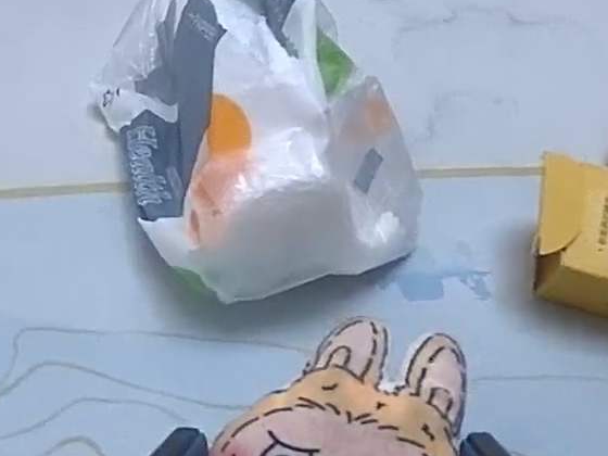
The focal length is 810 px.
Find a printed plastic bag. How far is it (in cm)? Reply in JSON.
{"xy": [249, 172], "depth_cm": 17.6}
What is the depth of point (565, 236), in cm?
19.5
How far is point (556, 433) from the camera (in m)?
0.192
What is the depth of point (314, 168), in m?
0.179
